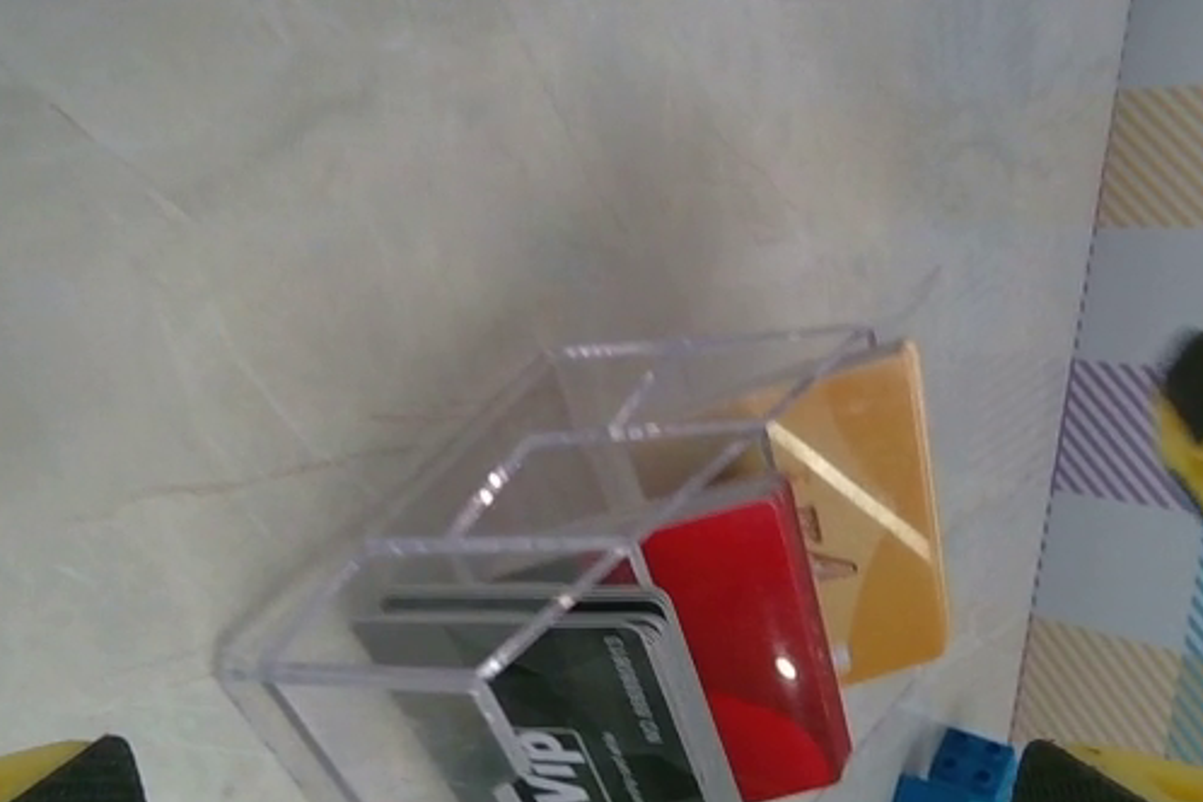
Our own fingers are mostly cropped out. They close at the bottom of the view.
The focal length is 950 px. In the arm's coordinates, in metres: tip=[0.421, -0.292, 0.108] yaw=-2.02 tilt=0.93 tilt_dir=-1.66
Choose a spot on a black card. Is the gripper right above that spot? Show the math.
Black card: pixel (619, 783)
Where the gripper would land: (141, 610)
Offset right in the picture: about 0.066 m
Offset up in the picture: about -0.043 m
Picture right, in the arm's axes = (cos(yaw), sin(yaw)) = (cos(-2.02), sin(-2.02)) = (-0.434, -0.901)
Picture up, in the arm's axes = (-sin(yaw), cos(yaw)) = (0.901, -0.434)
Move = offset right * picture right + offset up * picture up = 0.066 * (-0.434, -0.901) + (-0.043) * (0.901, -0.434) = (-0.067, -0.041) m
Target = tip + move = (0.421, -0.292) + (-0.067, -0.041) = (0.354, -0.333) m
Distance to move = sqrt((-0.067)^2 + (-0.041)^2) = 0.079 m
Lined up (within 0.02 m)? 0.079 >= 0.02, so no
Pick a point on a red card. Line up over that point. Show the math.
Red card: pixel (750, 653)
Where the gripper would land: (141, 610)
Offset right in the picture: about 0.092 m
Offset up in the picture: about -0.023 m
Picture right, in the arm's axes = (cos(yaw), sin(yaw)) = (cos(-2.02), sin(-2.02)) = (-0.434, -0.901)
Picture up, in the arm's axes = (-sin(yaw), cos(yaw)) = (0.901, -0.434)
Move = offset right * picture right + offset up * picture up = 0.092 * (-0.434, -0.901) + (-0.023) * (0.901, -0.434) = (-0.061, -0.073) m
Target = tip + move = (0.421, -0.292) + (-0.061, -0.073) = (0.360, -0.365) m
Distance to move = sqrt((-0.061)^2 + (-0.073)^2) = 0.095 m
Lined up before moving (within 0.02 m)? 0.095 >= 0.02, so no
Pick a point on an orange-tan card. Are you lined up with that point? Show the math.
Orange-tan card: pixel (870, 506)
Where the gripper would land: (141, 610)
Offset right in the picture: about 0.119 m
Offset up in the picture: about 0.003 m
Picture right, in the arm's axes = (cos(yaw), sin(yaw)) = (cos(-2.02), sin(-2.02)) = (-0.434, -0.901)
Picture up, in the arm's axes = (-sin(yaw), cos(yaw)) = (0.901, -0.434)
Move = offset right * picture right + offset up * picture up = 0.119 * (-0.434, -0.901) + 0.003 * (0.901, -0.434) = (-0.049, -0.109) m
Target = tip + move = (0.421, -0.292) + (-0.049, -0.109) = (0.372, -0.401) m
Distance to move = sqrt((-0.049)^2 + (-0.109)^2) = 0.120 m
Lined up (within 0.02 m)? 0.120 >= 0.02, so no
